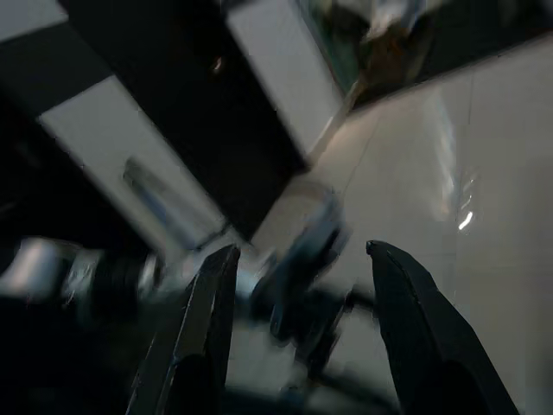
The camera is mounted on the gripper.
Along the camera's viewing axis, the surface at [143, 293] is 362 millimetres out.
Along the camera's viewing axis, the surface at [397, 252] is 103 millimetres out.
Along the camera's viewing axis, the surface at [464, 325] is 78 millimetres out.
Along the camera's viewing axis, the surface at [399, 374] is 84 millimetres out.
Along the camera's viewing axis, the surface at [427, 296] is 81 millimetres out.
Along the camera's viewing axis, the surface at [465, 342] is 72 millimetres out.
